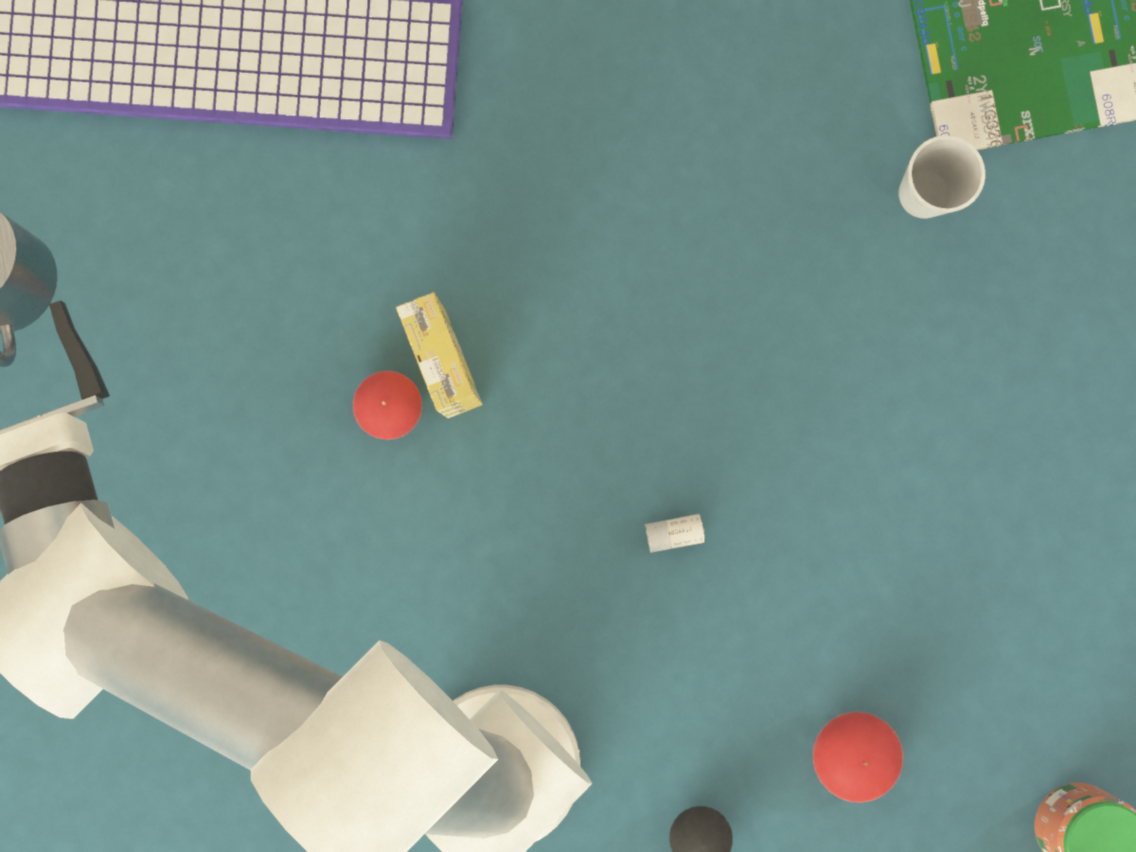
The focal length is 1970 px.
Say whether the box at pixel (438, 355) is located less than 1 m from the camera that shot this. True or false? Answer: False.
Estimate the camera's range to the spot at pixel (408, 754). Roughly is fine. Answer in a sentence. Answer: Seen from the camera, the spot at pixel (408, 754) lies at a depth of 1.2 m.
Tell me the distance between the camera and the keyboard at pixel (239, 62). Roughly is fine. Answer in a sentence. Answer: The distance from the camera to the keyboard at pixel (239, 62) is 1.8 m.
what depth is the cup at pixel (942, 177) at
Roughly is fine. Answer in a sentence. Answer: The cup at pixel (942, 177) lies at roughly 1.8 m from the camera.
